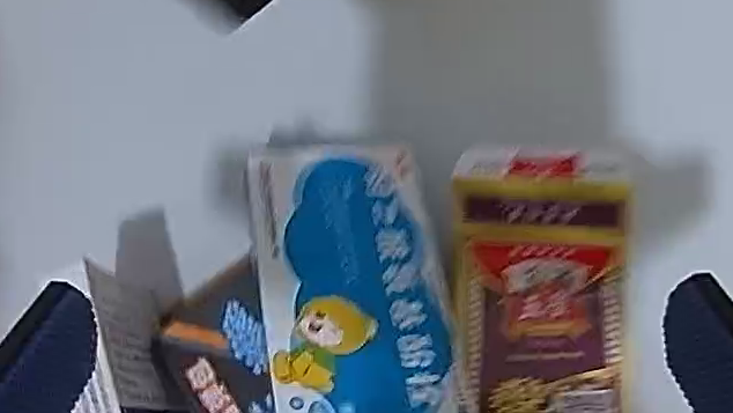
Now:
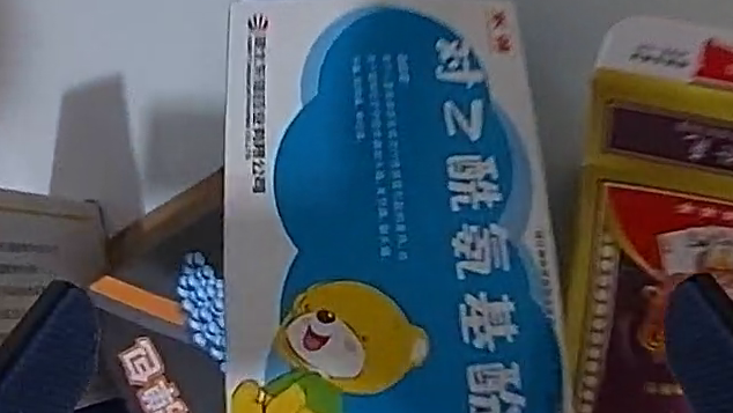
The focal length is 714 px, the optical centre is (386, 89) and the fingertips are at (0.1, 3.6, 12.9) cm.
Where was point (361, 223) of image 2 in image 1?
[333, 267]
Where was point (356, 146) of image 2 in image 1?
[327, 229]
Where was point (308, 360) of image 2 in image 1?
[312, 338]
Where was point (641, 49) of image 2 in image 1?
[477, 164]
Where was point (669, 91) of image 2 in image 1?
[493, 185]
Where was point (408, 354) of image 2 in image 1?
[366, 332]
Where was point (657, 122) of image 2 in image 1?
[489, 202]
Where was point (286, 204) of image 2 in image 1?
[292, 259]
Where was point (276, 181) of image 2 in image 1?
[286, 248]
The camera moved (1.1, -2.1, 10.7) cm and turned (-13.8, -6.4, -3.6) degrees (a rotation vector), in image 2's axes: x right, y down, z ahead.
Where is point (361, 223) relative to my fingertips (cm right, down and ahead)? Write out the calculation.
In image 1: (333, 267)
Lens distortion: small
Corrected for the turn = (333, 267) rotated by (13.8, 6.4, 3.6) degrees = (408, 90)
Parallax in y = 90 - 223 = -133 px
Pixels from centre = 90 - 89 = 1 px
Depth = (focal length * move down - pixels from centre * move ahead) / parallax = (714 * (-2.1) - 1 * 10.7) / (-133) = (-1499.4 - 10.7) / (-133) = -1510.1 / (-133) = 11.4 cm
Right of the camera = (x - centre x) * depth / focal length = (361 - 386) * 11.4 / 714 = -0.4 cm
Down from the camera = (y - centre y) * depth / focal length = (223 - 89) * 11.4 / 714 = 2.1 cm
From the fingertips = (right, down, depth) - fingertips = (-0.4, 2.1, 11.4) - (0.1, 3.6, 12.9) = (-0.5, -1.5, -1.5) cm
Between the fingers? no
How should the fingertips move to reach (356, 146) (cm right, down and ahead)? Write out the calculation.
In image 1: (327, 229)
Lens distortion: small
Corrected for the turn = (327, 229) rotated by (13.8, 6.4, 3.6) degrees = (404, 54)
Parallax in y = 54 - 146 = -92 px
Pixels from centre = 54 - 89 = -35 px
Depth = (focal length * move down - pixels from centre * move ahead) / parallax = (714 * (-2.1) - (-35) * 10.7) / (-92) = (-1499.4 - (-374.5)) / (-92) = -1124.9 / (-92) = 12.2 cm
Right of the camera = (x - centre x) * depth / focal length = (356 - 386) * 12.2 / 714 = -0.5 cm
Down from the camera = (y - centre y) * depth / focal length = (146 - 89) * 12.2 / 714 = 1.0 cm
From the fingertips = (right, down, depth) - fingertips = (-0.5, 1.0, 12.2) - (0.1, 3.6, 12.9) = (-0.6, -2.6, -0.7) cm
Between the fingers? no
